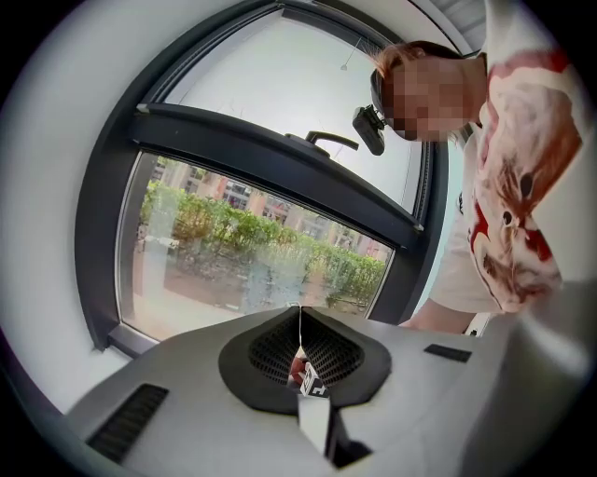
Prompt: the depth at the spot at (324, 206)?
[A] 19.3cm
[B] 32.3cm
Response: B

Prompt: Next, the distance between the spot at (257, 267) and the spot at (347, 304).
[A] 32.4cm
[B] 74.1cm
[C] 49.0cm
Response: A

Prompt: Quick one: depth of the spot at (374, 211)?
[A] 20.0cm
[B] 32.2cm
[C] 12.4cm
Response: B

